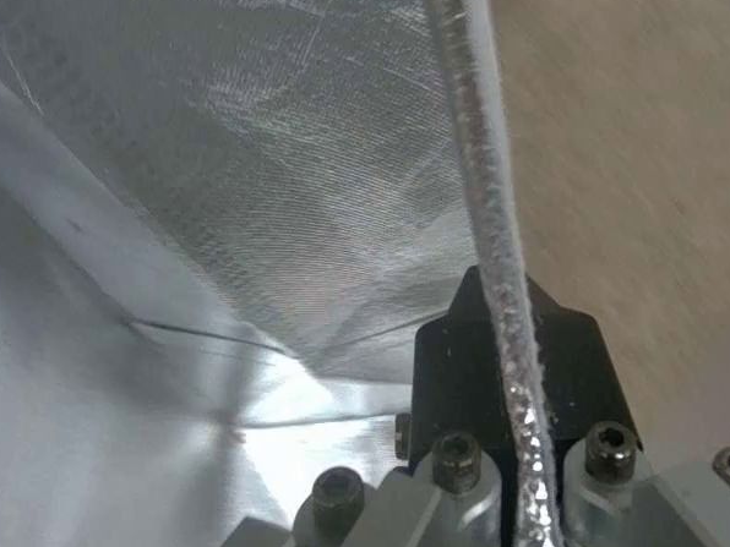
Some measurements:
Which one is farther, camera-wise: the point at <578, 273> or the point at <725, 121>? That's the point at <725, 121>.
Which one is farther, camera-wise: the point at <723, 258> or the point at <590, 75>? That's the point at <590, 75>.
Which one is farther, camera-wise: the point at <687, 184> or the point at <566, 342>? That's the point at <687, 184>.
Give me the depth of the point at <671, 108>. Somewhere near 57.3 cm.
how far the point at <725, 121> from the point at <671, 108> The distance is about 5.9 cm.
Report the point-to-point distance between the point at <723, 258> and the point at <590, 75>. My estimate is 19.2 cm.
